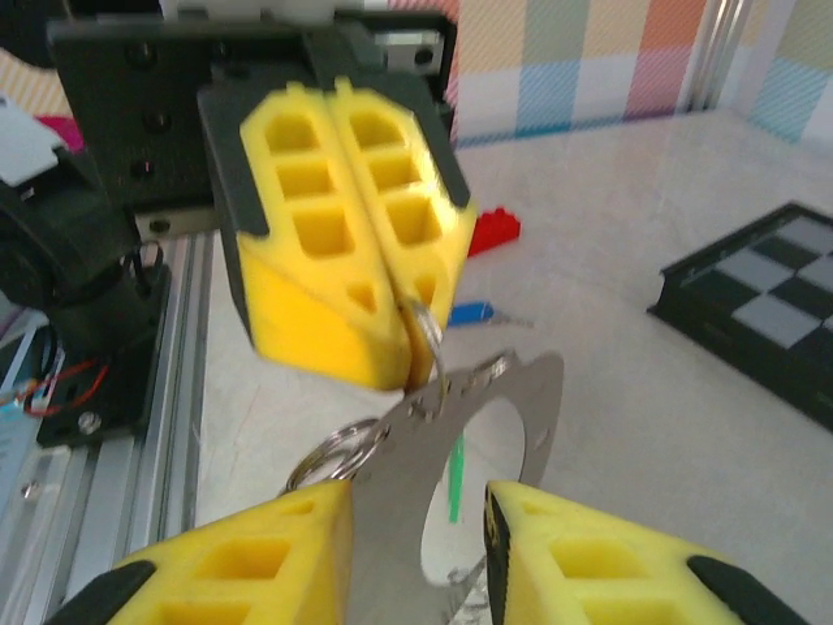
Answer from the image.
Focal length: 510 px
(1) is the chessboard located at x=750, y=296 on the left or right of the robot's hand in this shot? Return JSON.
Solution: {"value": "right"}
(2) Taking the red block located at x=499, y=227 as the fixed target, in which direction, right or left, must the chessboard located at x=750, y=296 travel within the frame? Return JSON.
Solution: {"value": "left"}
